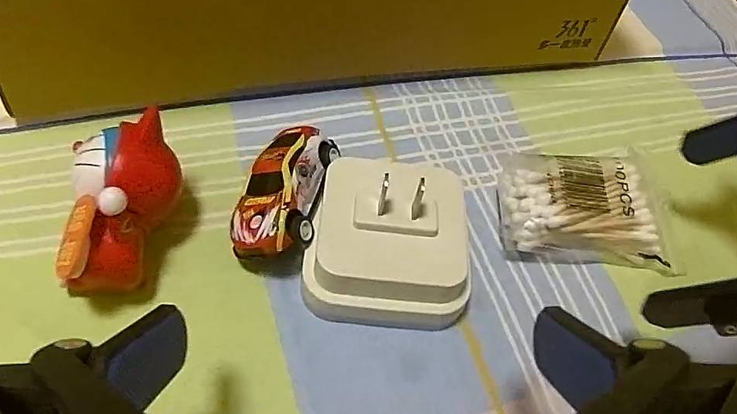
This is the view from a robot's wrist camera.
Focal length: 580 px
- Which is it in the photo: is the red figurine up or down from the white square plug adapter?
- Up.
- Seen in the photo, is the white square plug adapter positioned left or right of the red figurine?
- Right.
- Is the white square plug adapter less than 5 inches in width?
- Yep.
